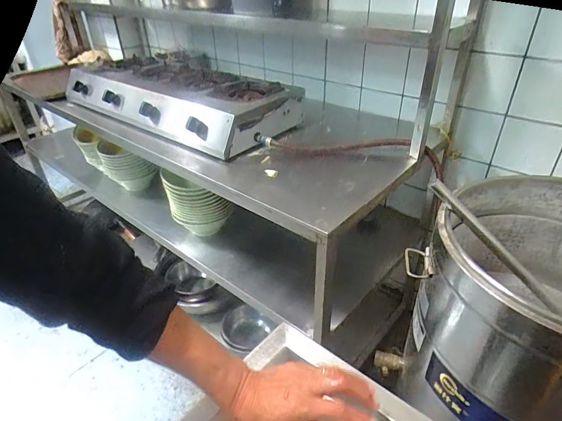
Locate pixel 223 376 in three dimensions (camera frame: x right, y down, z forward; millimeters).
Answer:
(-60, 174, 387)

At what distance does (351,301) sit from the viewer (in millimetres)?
1053

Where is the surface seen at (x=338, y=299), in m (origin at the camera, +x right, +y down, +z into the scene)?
(0.167, 0.255, 1.066)

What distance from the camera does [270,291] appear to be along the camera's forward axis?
40.51 inches

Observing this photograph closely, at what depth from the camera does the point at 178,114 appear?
110.8 centimetres

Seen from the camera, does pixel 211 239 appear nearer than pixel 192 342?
No

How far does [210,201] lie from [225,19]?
2.965ft

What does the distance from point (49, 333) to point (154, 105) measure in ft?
3.515

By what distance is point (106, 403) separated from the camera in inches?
50.70

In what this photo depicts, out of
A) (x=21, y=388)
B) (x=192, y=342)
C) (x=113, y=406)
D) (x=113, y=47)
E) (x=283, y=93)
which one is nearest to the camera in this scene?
(x=192, y=342)

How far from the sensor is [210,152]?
1017mm

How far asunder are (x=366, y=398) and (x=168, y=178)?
908 mm

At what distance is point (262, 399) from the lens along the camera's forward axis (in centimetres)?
38.6

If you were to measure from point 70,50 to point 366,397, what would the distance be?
7.832ft

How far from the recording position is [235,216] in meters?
1.196

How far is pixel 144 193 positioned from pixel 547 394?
1449 mm

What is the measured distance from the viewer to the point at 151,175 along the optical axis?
1.519 m

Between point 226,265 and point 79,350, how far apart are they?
830 millimetres

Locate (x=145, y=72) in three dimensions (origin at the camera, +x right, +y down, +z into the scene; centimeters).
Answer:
(-52.9, -53.9, 144.2)

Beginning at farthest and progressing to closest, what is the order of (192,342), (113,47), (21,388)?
(113,47)
(21,388)
(192,342)

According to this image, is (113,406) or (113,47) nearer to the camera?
(113,406)

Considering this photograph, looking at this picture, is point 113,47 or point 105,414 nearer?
point 105,414

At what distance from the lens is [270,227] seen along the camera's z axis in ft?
3.703
